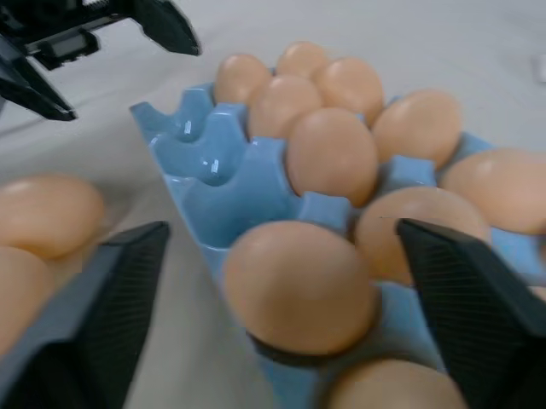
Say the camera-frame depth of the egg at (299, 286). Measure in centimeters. 9.9 cm.
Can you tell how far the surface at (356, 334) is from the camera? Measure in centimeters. 9.7 cm.
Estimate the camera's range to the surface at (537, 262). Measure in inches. 4.5 in.
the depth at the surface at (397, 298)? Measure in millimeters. 101 mm.
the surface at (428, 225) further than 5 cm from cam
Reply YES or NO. YES.
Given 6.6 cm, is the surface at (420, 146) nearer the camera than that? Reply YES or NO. NO.
